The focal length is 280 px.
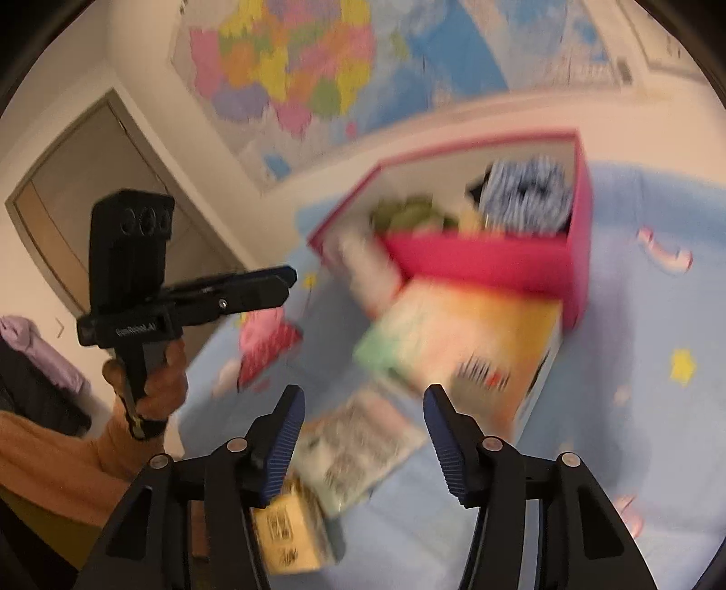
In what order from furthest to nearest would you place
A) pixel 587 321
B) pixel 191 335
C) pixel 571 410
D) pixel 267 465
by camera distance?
pixel 191 335 → pixel 587 321 → pixel 571 410 → pixel 267 465

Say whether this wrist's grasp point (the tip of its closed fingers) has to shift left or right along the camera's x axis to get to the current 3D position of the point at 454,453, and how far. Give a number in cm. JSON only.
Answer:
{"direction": "right", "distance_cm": 2.7}

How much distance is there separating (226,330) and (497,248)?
516 millimetres

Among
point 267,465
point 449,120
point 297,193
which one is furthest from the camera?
point 297,193

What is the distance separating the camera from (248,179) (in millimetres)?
758

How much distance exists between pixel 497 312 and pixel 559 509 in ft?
0.434

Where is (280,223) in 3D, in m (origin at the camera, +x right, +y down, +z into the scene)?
(-0.286, -0.323, 0.880)

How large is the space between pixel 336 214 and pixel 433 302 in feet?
0.681

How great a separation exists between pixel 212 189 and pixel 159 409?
1.211m

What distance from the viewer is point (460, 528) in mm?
129

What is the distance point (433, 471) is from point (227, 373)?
0.356m

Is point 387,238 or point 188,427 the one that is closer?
point 387,238

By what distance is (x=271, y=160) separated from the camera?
60.0cm

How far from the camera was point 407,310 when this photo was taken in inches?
8.00

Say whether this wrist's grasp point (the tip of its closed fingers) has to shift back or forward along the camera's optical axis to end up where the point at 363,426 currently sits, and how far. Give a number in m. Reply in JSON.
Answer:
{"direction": "forward", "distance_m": 0.068}

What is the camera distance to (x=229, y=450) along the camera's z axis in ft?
0.229

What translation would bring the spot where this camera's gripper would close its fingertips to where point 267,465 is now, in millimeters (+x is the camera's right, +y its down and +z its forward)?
(-29, 5, -61)

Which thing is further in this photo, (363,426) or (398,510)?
(363,426)

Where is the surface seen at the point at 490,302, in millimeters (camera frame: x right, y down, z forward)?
(83, -11, 171)

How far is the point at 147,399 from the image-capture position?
172 mm

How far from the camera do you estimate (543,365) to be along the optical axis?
14.0cm

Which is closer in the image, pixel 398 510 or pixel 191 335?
pixel 398 510

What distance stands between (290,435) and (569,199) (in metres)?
0.247

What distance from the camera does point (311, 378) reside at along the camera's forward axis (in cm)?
29.7

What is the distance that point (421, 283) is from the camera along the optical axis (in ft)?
0.725

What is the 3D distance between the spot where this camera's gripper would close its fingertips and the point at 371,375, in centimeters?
13.0

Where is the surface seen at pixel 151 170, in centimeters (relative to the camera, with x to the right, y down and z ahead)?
(-113.4, -79.1, 99.8)
